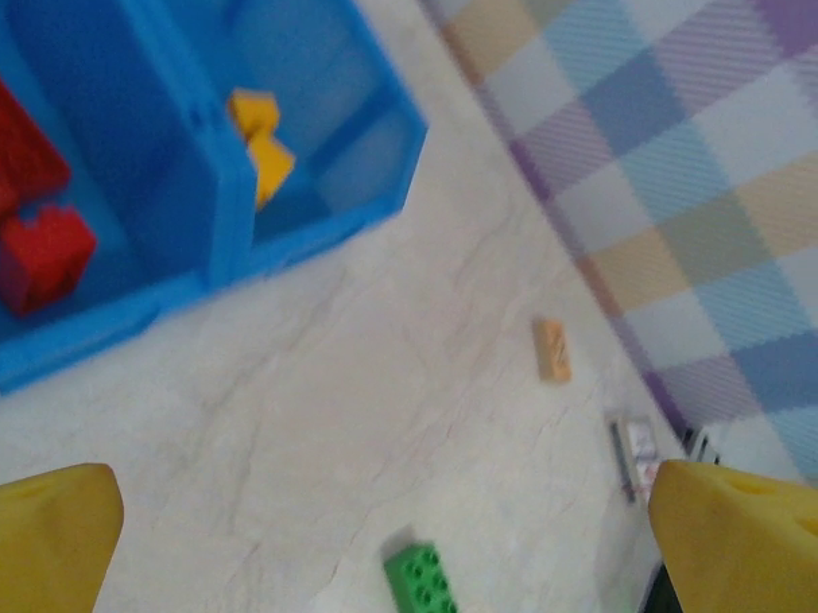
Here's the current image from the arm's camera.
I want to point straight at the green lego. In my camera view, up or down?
In the picture, down.
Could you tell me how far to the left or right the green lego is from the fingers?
0.022 m to the right.
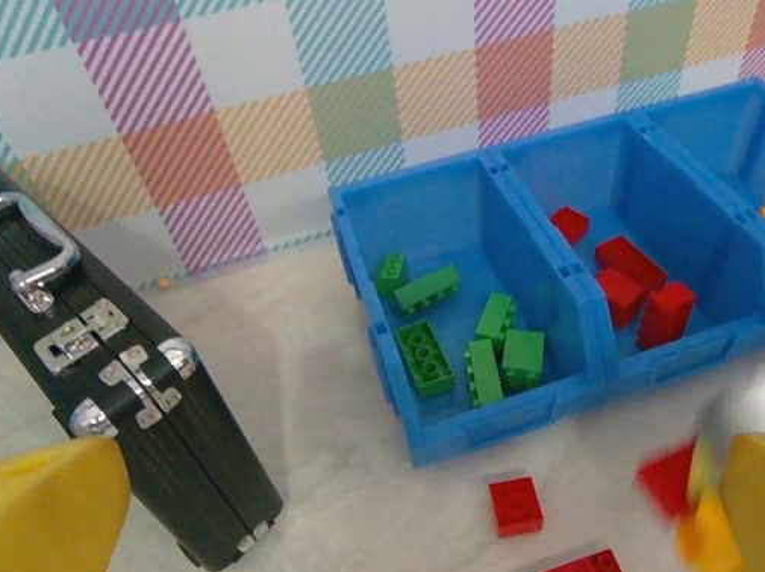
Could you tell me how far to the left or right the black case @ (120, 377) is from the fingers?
0.142 m to the left.
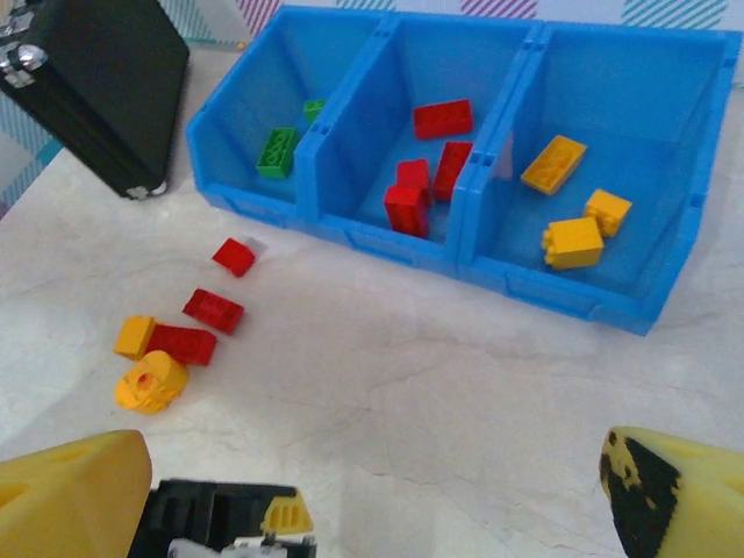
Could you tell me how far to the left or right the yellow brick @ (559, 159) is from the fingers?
0.187 m to the right.
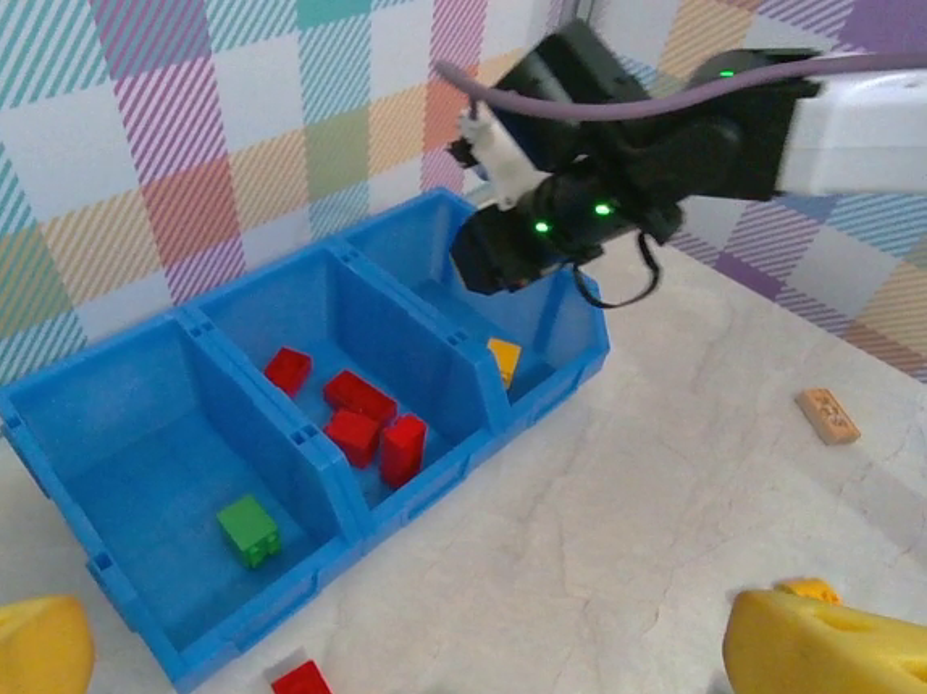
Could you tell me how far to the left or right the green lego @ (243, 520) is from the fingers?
0.120 m to the left.
